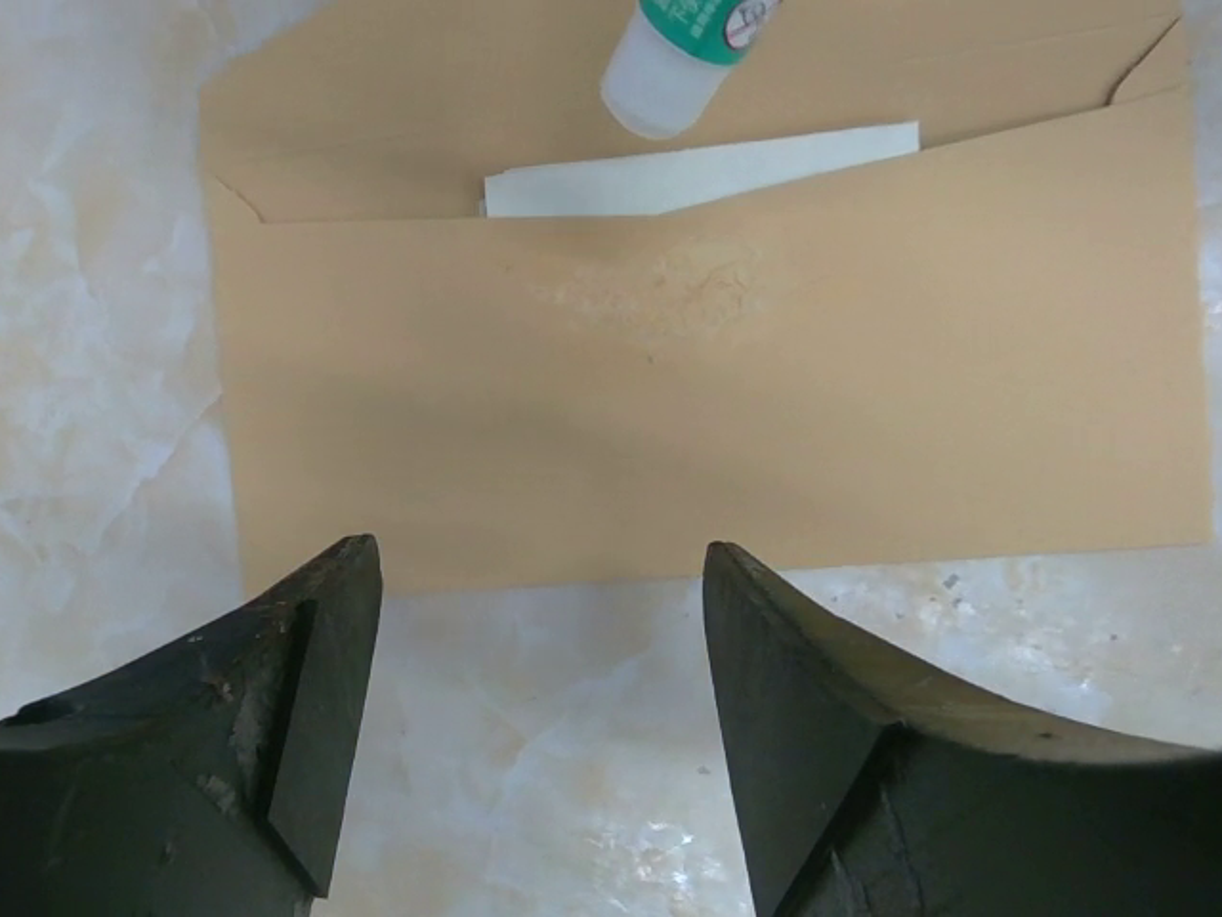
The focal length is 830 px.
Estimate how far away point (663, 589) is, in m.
0.192
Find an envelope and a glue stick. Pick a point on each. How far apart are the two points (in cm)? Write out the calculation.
Envelope: at (850, 367), depth ~ 18.4 cm
Glue stick: at (686, 37), depth ~ 12.2 cm
Difference in the image plane ~ 6.4 cm
Depth difference = 18.4 - 12.2 = 6.2 cm
Total distance = sqrt(difference in the image plane**2 + depth difference**2) = sqrt(6.4**2 + 6.2**2) = 8.9 cm
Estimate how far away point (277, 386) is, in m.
0.205
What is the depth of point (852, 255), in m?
0.183
